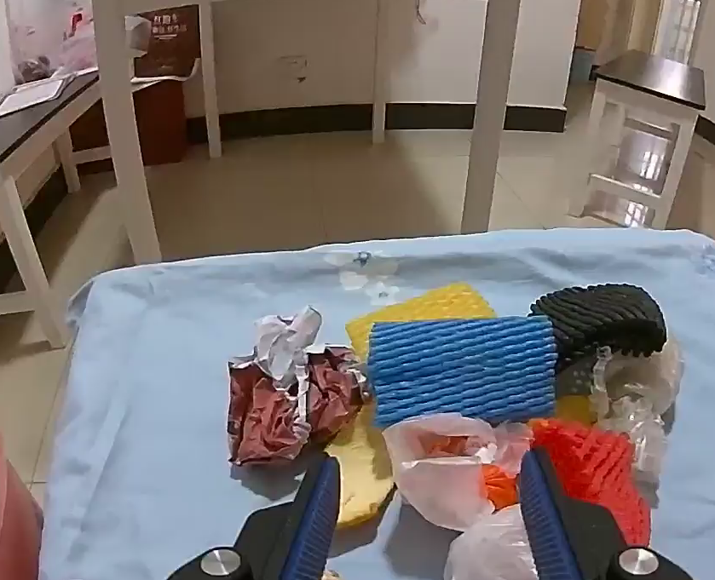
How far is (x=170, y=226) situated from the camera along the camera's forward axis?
142.2cm

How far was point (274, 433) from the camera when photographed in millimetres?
233

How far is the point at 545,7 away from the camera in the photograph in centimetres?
177.0

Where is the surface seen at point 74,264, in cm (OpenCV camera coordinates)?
(-77.4, -8.0, 128.1)

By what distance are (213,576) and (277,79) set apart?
195.4 centimetres

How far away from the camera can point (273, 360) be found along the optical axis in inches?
10.25

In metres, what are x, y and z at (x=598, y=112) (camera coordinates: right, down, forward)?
(0.638, -0.496, 1.261)

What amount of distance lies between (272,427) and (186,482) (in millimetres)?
55

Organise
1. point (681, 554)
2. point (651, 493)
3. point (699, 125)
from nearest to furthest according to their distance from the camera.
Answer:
point (681, 554)
point (651, 493)
point (699, 125)

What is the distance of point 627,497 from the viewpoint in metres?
0.177

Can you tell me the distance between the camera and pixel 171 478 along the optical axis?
0.238m

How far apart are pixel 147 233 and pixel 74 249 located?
659mm

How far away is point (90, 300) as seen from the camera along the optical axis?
337 millimetres

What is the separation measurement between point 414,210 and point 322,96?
2.337 ft

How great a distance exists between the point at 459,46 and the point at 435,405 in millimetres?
1911

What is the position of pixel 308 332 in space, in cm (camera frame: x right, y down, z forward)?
(-2.6, 2.2, 27.6)

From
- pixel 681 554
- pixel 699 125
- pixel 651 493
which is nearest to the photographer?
pixel 681 554

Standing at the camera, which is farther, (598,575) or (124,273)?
(124,273)

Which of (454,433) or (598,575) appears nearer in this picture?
(598,575)

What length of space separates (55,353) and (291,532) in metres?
1.120

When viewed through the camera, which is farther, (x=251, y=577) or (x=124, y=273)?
(x=124, y=273)

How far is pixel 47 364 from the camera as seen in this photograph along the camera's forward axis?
0.974m

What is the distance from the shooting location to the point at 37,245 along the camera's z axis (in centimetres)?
136.5
